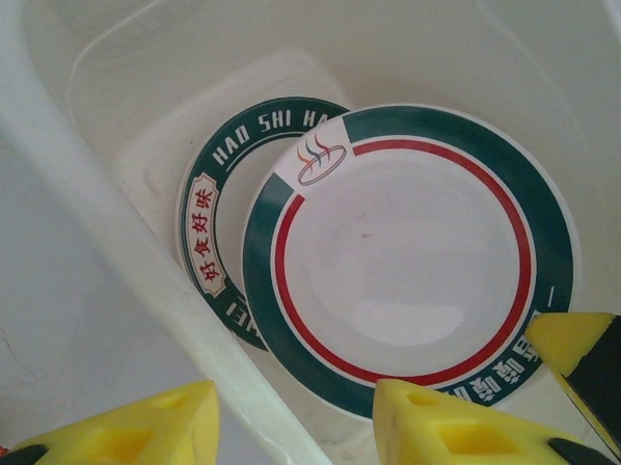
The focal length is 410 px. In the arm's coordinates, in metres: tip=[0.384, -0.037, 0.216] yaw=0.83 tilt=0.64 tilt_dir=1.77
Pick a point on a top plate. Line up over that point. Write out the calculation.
Top plate: at (409, 238)
Going straight down, the gripper lands at: (261, 376)
Gap right in the picture ≈ 0.122 m
Gap up in the picture ≈ 0.048 m
Picture right, in the arm's axes = (cos(yaw), sin(yaw)) = (cos(0.83), sin(0.83)) = (0.675, 0.738)
Picture up, in the arm's axes = (-sin(yaw), cos(yaw)) = (-0.738, 0.675)
Move = gap right × picture right + gap up × picture up = 0.122 × (0.675, 0.738) + 0.048 × (-0.738, 0.675) = (0.047, 0.122) m
Target = tip + move = (0.384, -0.037) + (0.047, 0.122) = (0.431, 0.085) m
Distance to move = √(0.047² + 0.122²) = 0.131 m
Lined up to begin with (within 0.02 m)? 0.131 ≥ 0.02, so no
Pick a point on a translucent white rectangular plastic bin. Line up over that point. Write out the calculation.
Translucent white rectangular plastic bin: at (103, 87)
Going straight down, the gripper lands at: (261, 376)
Gap right in the picture ≈ -0.048 m
Gap up in the picture ≈ 0.150 m
Picture right, in the arm's axes = (cos(yaw), sin(yaw)) = (cos(0.83), sin(0.83)) = (0.675, 0.738)
Picture up, in the arm's axes = (-sin(yaw), cos(yaw)) = (-0.738, 0.675)
Move = gap right × picture right + gap up × picture up = -0.048 × (0.675, 0.738) + 0.150 × (-0.738, 0.675) = (-0.143, 0.066) m
Target = tip + move = (0.384, -0.037) + (-0.143, 0.066) = (0.241, 0.029) m
Distance to move = √((-0.143)² + 0.066²) = 0.157 m
Lined up to begin with (within 0.02 m)? 0.157 ≥ 0.02, so no
